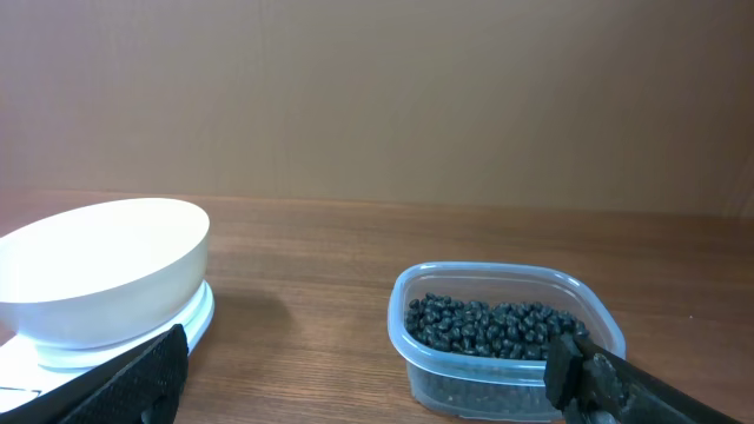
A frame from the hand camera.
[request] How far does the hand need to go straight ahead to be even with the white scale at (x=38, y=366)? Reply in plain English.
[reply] Approx. 145 mm.
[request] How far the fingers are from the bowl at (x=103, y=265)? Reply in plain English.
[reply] The bowl at (x=103, y=265) is 387 mm away.
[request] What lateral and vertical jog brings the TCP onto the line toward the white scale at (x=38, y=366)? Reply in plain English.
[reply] Roughly 263 mm left and 163 mm down.
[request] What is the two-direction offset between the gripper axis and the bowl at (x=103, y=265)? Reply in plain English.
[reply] The gripper should go 268 mm left and 133 mm down.
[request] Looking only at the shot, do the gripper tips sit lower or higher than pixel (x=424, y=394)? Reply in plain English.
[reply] The gripper tips are higher in the shot.
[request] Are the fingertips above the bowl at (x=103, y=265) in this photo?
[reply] No.
